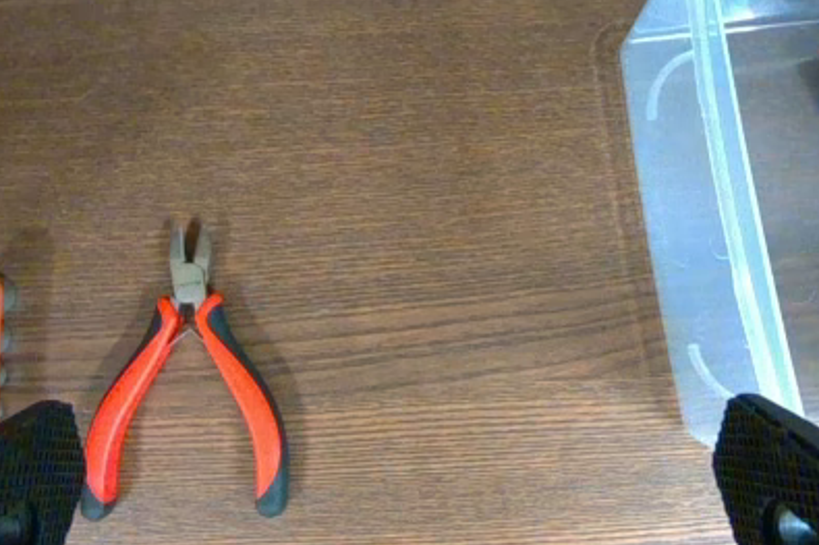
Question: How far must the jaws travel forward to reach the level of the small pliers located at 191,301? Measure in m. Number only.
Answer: 0.141

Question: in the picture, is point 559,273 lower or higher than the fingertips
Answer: higher

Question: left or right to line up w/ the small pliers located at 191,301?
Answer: left

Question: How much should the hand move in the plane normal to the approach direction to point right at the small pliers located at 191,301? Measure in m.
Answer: left by 0.081 / down by 0.076

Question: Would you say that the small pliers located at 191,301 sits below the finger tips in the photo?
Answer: no

